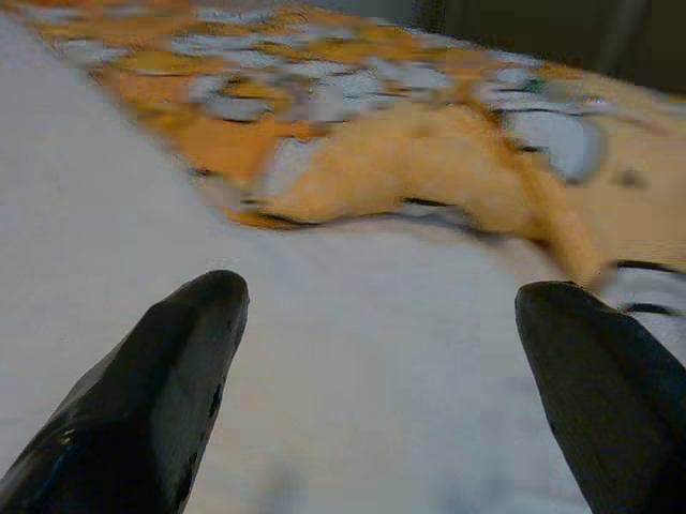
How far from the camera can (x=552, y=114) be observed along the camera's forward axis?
1.306 feet

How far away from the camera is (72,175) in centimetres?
39.3

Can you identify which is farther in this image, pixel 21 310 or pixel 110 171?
pixel 110 171

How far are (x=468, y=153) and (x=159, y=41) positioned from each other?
676 millimetres

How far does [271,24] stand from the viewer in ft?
3.191

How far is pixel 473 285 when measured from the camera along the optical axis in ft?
1.024

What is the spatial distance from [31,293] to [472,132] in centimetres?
36.2

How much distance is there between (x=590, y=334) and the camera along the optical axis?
74mm

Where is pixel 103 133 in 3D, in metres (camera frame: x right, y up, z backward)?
(-0.260, 0.133, -0.463)

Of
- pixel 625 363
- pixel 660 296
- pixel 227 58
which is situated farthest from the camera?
pixel 227 58

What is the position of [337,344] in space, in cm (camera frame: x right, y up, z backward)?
(-0.5, -5.3, -26.2)

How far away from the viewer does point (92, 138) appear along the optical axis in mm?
453

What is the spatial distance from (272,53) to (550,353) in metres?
0.793

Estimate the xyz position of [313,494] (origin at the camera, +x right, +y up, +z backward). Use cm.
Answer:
(-1.5, -10.7, -19.6)

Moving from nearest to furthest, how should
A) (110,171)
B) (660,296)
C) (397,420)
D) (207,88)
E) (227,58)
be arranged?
(397,420)
(660,296)
(110,171)
(207,88)
(227,58)

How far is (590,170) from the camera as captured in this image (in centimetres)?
34.1

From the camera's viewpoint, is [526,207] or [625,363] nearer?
[625,363]

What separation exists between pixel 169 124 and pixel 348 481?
41.7 centimetres

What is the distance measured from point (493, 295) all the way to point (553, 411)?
0.226 metres

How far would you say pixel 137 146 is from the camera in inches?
17.45

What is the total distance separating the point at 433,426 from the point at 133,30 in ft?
2.990

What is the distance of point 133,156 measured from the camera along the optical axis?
42.7cm

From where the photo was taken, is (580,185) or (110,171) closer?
(580,185)
